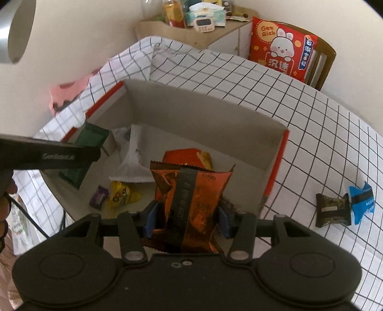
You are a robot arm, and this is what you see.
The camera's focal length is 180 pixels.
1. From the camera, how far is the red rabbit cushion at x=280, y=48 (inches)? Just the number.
26
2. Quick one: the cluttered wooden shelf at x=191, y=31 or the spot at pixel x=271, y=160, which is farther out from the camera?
cluttered wooden shelf at x=191, y=31
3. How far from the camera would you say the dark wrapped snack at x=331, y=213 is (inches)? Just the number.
8
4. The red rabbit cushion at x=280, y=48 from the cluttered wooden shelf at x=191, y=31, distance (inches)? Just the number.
20
